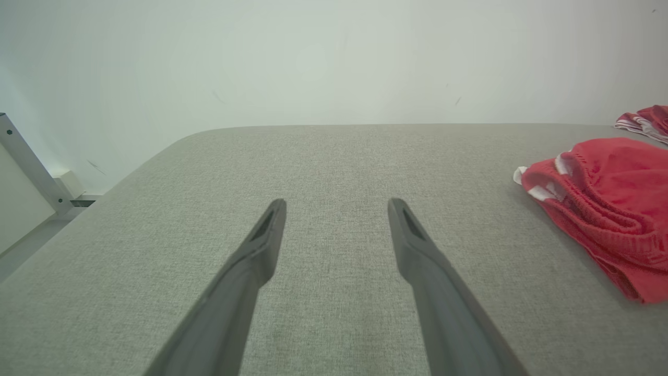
* **straight-line distance the surface at x=461, y=330 to the surface at x=610, y=122:** 903 millimeters
* **sensor-to-surface at x=548, y=92 distance:** 583 millimeters
* **the surface at x=548, y=92–the surface at x=130, y=285 distance:** 853 millimeters
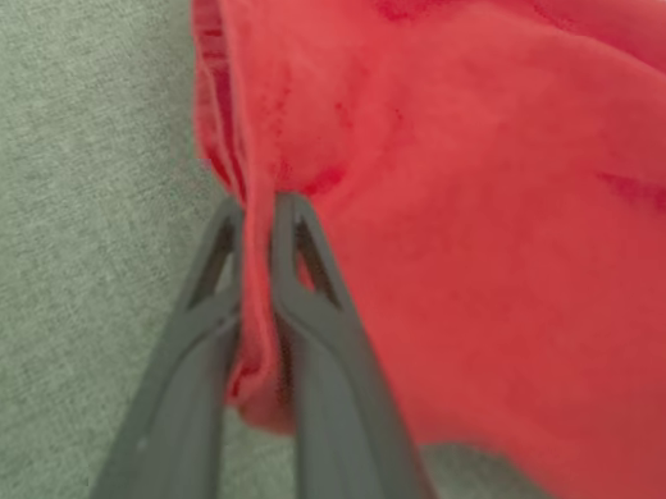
* **straight-line distance the surface at x=276, y=474 to the surface at x=617, y=229:** 99 millimeters
* **sensor-to-surface at x=150, y=101 distance:** 166 millimeters
* **the surface at x=642, y=178–the surface at x=402, y=82 distance:** 63 millimeters
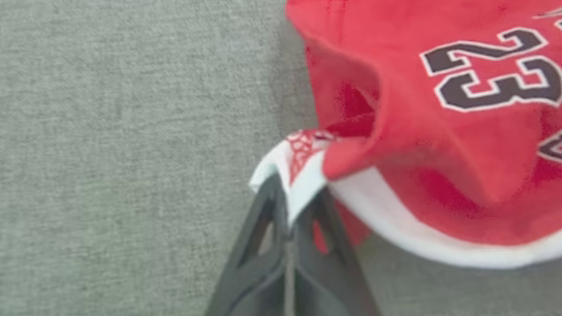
* **straight-line distance the surface at x=489, y=37 to the surface at x=135, y=293:** 127 millimeters
* **sensor-to-surface at x=38, y=312 distance:** 122 millimeters
* **the surface at x=188, y=165–the surface at x=342, y=37 distance:** 63 millimeters
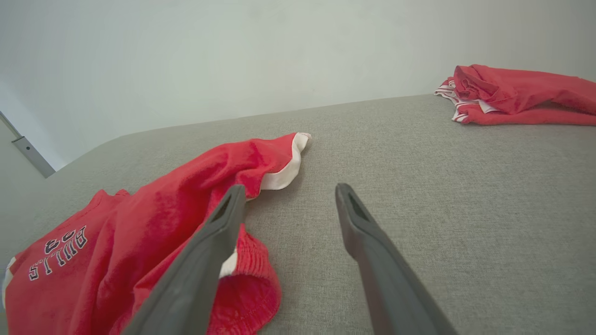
* **straight-line distance the surface at x=201, y=41 to the surface at x=210, y=114:** 196 millimeters
* **sensor-to-surface at x=210, y=114 distance:** 703 millimeters
* **the surface at x=379, y=13–the surface at x=352, y=285 distance:** 579 millimeters
